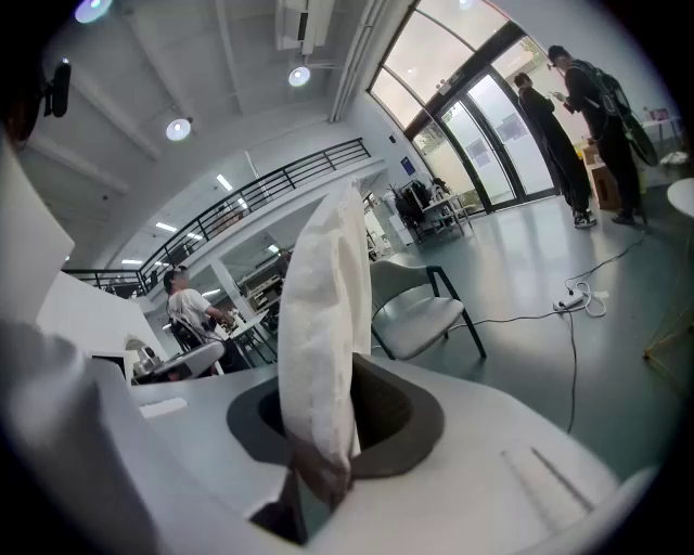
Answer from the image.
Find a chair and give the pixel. (418, 308)
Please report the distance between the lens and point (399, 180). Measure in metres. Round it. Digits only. 4.0
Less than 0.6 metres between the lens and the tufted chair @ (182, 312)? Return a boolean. Not in view
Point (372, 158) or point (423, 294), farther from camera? point (372, 158)
